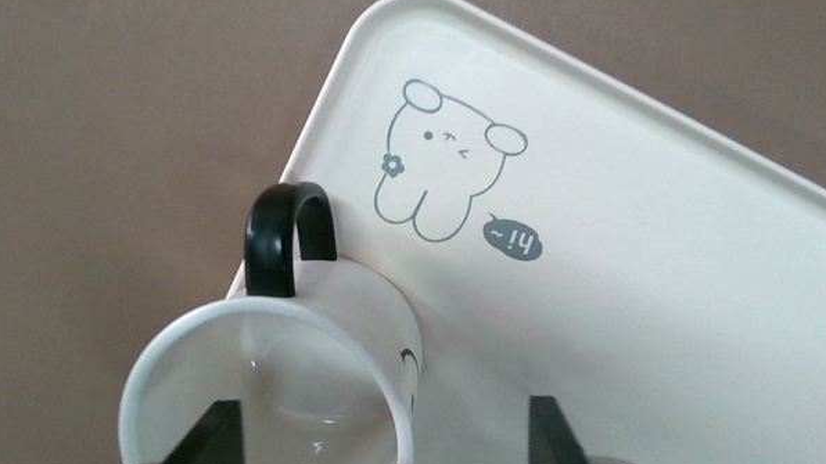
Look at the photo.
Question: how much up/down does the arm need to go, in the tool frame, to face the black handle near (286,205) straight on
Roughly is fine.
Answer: Up 6 cm

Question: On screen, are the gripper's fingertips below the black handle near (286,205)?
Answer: Yes

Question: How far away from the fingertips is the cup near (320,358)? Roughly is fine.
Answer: Around 9 cm

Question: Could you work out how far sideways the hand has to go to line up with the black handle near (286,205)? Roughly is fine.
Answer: Left 4 cm

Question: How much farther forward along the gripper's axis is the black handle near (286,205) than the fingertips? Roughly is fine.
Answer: Around 2 cm

